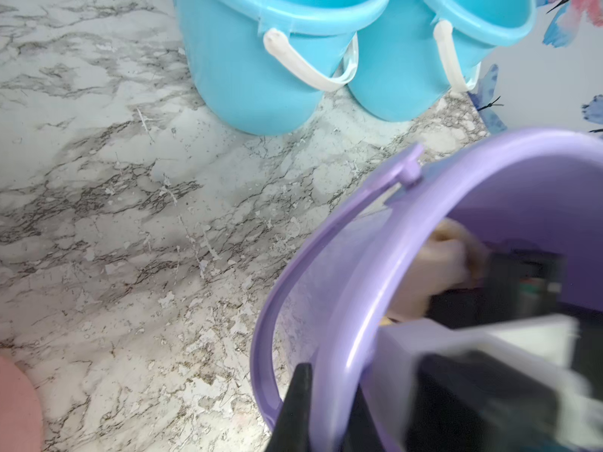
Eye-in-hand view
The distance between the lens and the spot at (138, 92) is 322 millimeters.
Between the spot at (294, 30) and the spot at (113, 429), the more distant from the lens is the spot at (113, 429).
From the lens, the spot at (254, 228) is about 313 millimeters away.
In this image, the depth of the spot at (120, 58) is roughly 328 millimeters.
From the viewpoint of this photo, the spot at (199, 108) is 337 millimeters away.
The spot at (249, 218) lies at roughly 315 millimeters from the camera.
